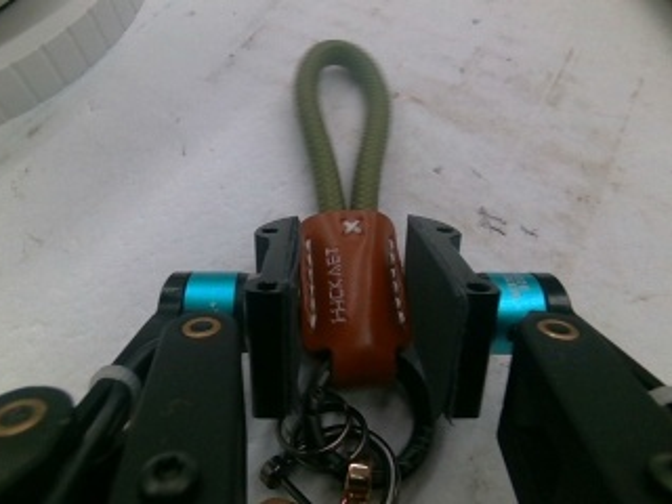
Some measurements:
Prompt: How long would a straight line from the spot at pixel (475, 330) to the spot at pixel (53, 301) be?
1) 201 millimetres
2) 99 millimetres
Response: 2

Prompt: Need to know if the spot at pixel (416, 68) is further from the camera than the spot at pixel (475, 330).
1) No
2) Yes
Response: 2

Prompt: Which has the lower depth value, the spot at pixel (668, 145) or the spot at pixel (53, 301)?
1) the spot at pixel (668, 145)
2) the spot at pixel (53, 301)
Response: 2

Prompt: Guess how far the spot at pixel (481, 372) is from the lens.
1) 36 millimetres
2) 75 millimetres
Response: 2

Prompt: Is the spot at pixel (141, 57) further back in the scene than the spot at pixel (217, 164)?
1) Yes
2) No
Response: 1

